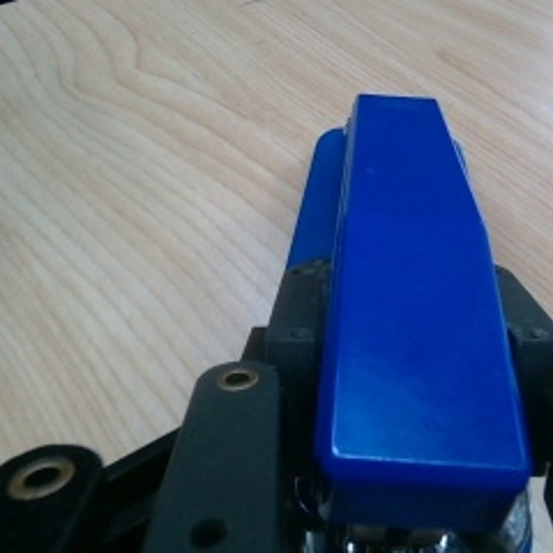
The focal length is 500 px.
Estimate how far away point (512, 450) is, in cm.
6.1
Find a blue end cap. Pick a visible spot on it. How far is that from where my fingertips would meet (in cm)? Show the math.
Where the fingertips would meet: at (393, 305), depth ≈ 11.2 cm
Blue end cap: at (420, 443), depth ≈ 6.1 cm
Forward = object depth − fingertip depth = 6.1 − 11.2 = -5.1 cm
Right of the fingertips ≈ -0.1 cm
Down from the fingertips ≈ 1.4 cm
Total distance = √(forward² + right² + down²) = √((-5.1)² + (-0.1)² + 1.4²) = 5.3 cm
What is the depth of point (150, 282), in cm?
14.0
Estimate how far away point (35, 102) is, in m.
0.190
